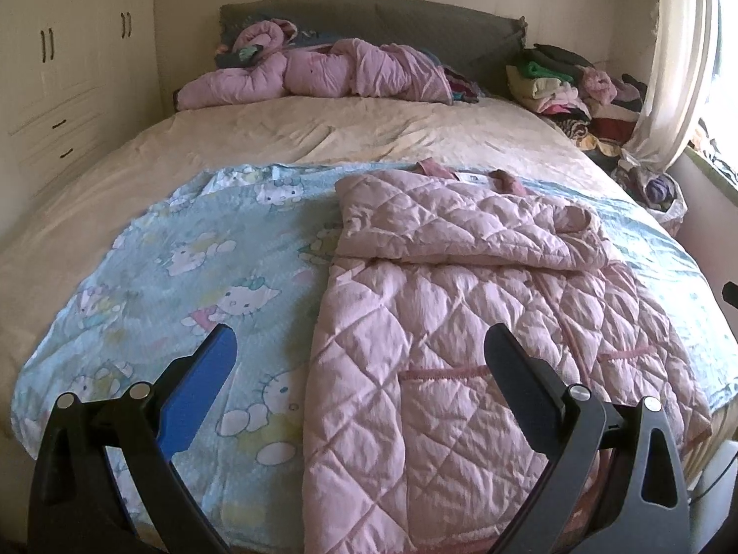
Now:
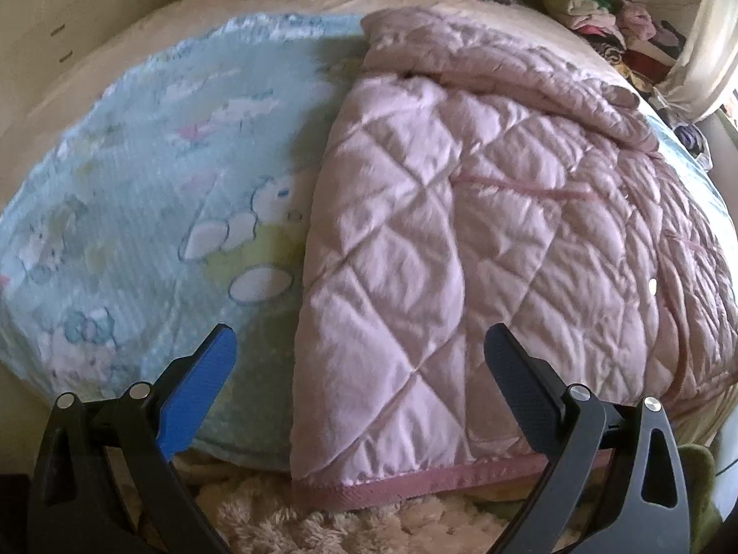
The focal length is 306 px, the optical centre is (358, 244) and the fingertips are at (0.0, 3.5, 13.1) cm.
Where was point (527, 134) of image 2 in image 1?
[470, 311]
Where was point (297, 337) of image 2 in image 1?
[303, 488]
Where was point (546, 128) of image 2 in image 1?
[489, 297]
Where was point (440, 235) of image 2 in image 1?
[389, 423]
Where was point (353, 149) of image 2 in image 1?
[329, 361]
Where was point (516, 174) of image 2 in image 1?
[454, 358]
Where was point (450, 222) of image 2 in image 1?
[397, 411]
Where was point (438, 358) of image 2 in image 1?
[388, 495]
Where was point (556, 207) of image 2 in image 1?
[482, 383]
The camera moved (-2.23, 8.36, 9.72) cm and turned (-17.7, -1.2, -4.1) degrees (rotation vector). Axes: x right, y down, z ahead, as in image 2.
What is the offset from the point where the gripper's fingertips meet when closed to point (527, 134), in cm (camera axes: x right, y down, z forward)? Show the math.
Match in image 1: (470, 311)
Lens distortion: too large to triangulate
Depth by eye ≈ 23.1 cm
Right of the camera ≈ 15.2 cm
Down from the camera ≈ -9.9 cm
From the fingertips = (right, down, depth) − fingertips = (15.2, -9.9, 23.1) − (0.0, 3.5, 13.1) = (15.2, -13.4, 10.0) cm
Between the fingers? no
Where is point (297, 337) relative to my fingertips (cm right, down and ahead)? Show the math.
Match in image 1: (303, 488)
Lens distortion: too large to triangulate
Depth by eye ≈ 13.8 cm
Right of the camera ≈ -2.9 cm
Down from the camera ≈ 4.4 cm
From the fingertips = (right, down, depth) − fingertips = (-2.9, 4.4, 13.8) − (0.0, 3.5, 13.1) = (-2.9, 0.9, 0.7) cm
Between the fingers? maybe
